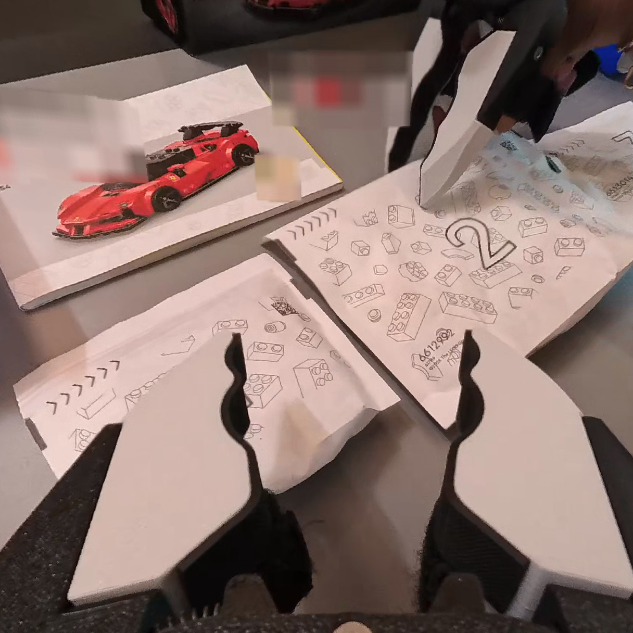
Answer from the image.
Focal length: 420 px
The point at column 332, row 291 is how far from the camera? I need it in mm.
approximately 229 mm
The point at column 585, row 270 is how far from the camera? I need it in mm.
approximately 228 mm
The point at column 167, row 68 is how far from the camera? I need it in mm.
approximately 346 mm
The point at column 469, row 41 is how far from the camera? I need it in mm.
approximately 263 mm
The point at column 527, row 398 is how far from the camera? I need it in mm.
approximately 89 mm
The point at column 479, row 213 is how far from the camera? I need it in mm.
approximately 264 mm
